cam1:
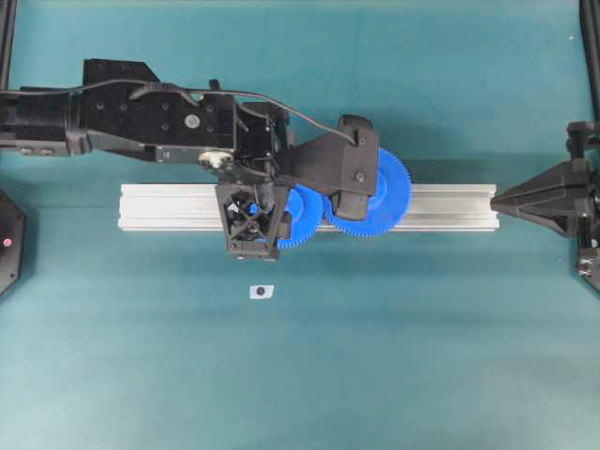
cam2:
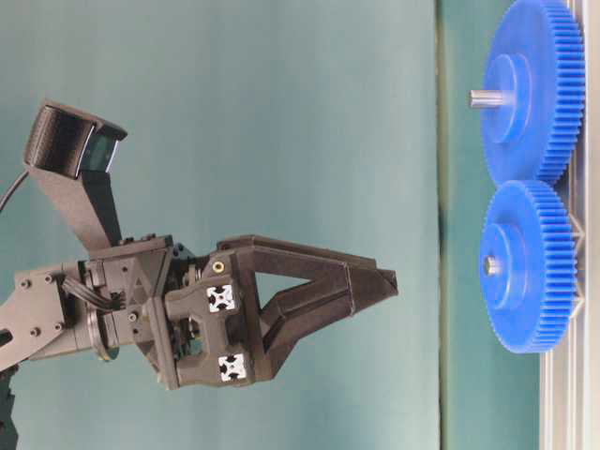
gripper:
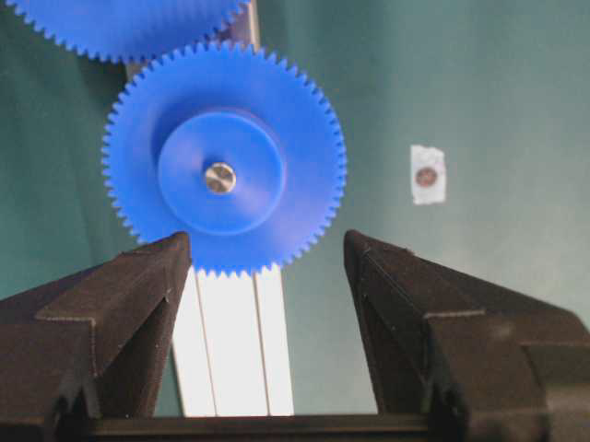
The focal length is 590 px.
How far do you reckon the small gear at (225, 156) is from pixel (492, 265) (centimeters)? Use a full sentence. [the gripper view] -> Taking depth into account, the small gear at (225, 156) and pixel (492, 265) are 18.3 centimetres apart.
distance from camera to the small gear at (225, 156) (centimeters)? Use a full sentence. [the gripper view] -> Relative to the camera, the small gear at (225, 156) sits at a depth of 23.5 centimetres.
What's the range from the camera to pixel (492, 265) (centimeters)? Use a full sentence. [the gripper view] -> Measured from the camera, pixel (492, 265) is 33.6 centimetres away.
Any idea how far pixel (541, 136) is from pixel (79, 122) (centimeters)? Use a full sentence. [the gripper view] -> The direct distance between pixel (541, 136) and pixel (79, 122) works out to 24.5 centimetres.
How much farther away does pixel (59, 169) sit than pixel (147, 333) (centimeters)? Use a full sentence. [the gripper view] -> The depth gap between pixel (147, 333) and the farther pixel (59, 169) is 18.2 centimetres.
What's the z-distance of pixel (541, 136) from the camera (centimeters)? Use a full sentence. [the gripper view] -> Seen from the camera, pixel (541, 136) lies at a depth of 30.9 centimetres.
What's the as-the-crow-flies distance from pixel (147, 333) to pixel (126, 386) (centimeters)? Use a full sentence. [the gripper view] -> Measured point to point, pixel (147, 333) and pixel (126, 386) are 1.6 centimetres apart.
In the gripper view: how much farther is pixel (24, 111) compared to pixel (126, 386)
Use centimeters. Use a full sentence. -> From the viewpoint, pixel (24, 111) is farther than pixel (126, 386) by approximately 18.4 centimetres.
